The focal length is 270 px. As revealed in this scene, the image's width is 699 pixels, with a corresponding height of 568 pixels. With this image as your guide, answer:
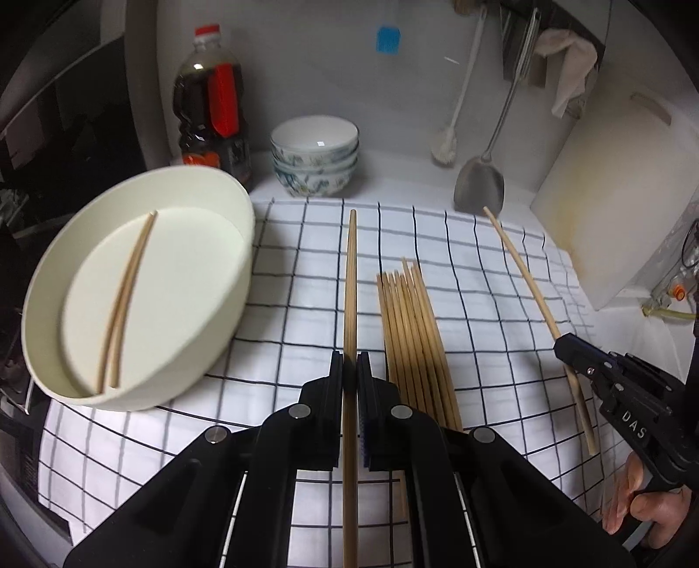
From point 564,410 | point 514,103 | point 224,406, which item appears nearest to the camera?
point 224,406

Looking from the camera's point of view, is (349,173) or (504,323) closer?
(504,323)

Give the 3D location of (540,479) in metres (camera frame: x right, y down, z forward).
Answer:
(0.049, 0.048, 0.043)

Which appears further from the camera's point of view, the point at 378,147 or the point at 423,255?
the point at 378,147

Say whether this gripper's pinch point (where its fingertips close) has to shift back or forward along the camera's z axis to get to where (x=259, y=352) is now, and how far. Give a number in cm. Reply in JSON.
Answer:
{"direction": "forward", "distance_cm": 9.0}

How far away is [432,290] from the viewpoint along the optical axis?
0.288m

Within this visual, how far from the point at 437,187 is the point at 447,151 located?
0.242 ft

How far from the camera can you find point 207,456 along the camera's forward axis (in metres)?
0.055

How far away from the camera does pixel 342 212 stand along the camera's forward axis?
325 millimetres

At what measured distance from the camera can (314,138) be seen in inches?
12.53

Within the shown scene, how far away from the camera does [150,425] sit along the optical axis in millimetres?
161

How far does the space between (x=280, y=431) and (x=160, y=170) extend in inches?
13.49

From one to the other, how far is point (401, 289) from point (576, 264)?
36.0 cm

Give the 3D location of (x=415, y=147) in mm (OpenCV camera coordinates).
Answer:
(108, -239, 389)

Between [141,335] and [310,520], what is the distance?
0.687ft

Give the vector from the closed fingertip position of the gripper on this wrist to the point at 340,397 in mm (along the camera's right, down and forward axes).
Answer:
(-3, 1, -43)

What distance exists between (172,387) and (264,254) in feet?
0.578

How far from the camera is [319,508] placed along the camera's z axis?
15.0 centimetres

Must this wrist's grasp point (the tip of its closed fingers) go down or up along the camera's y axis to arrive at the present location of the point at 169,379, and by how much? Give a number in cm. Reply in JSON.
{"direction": "down", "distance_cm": 2.2}

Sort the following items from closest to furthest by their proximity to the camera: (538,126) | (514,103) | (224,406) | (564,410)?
(224,406)
(564,410)
(514,103)
(538,126)

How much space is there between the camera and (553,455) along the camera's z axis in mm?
179

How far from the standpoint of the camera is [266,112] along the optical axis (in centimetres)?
32.6

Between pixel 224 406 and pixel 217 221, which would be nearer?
pixel 224 406

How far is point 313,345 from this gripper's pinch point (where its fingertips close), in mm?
107

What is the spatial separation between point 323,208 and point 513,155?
1.227ft

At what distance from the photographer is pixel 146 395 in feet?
0.430

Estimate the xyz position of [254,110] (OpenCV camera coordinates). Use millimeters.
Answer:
(-146, -276, 320)
